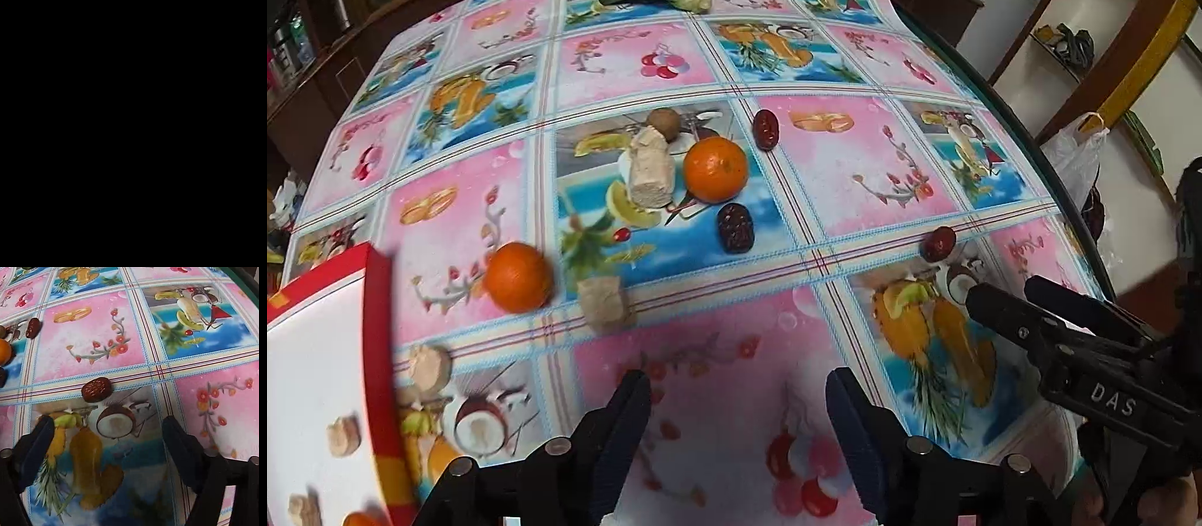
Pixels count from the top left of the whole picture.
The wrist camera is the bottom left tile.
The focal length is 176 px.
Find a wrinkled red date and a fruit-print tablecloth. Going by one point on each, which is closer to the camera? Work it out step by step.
Wrinkled red date: pixel (97, 389), depth ≈ 14.9 cm
Fruit-print tablecloth: pixel (98, 334), depth ≈ 20.1 cm
Compare the depths: 14.9 < 20.1
Closer: wrinkled red date
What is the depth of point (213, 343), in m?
0.166
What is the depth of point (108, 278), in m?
0.265
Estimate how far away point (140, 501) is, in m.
0.107
